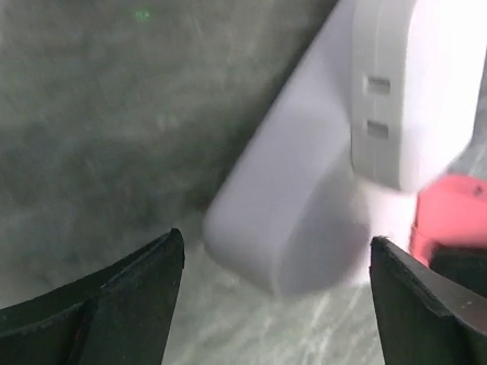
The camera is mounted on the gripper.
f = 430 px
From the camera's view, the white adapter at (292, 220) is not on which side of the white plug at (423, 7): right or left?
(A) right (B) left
A

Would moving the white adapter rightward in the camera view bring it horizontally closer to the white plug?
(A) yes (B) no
A

